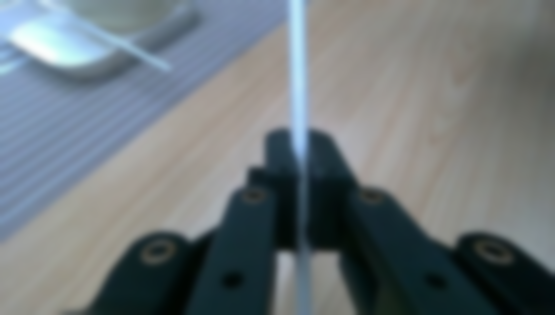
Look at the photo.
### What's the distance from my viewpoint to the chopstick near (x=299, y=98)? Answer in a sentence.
The distance between the camera and the chopstick near (x=299, y=98) comes out to 9.4 centimetres.

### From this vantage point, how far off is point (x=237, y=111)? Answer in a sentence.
From the lens, point (x=237, y=111) is about 20.8 centimetres away.

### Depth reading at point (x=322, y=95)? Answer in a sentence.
The distance between the lens and point (x=322, y=95) is 21.8 centimetres.

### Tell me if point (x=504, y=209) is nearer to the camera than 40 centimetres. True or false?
True

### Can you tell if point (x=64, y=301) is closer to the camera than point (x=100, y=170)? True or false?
True

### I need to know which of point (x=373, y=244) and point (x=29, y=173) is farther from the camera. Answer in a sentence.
Depth comparison of point (x=373, y=244) and point (x=29, y=173): the farther is point (x=29, y=173).

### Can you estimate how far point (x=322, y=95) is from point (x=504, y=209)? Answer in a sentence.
In the real scene, point (x=504, y=209) and point (x=322, y=95) are separated by 13.5 centimetres, point to point.

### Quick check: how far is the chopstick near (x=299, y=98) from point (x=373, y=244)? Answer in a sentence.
The distance of the chopstick near (x=299, y=98) from point (x=373, y=244) is about 5.2 centimetres.

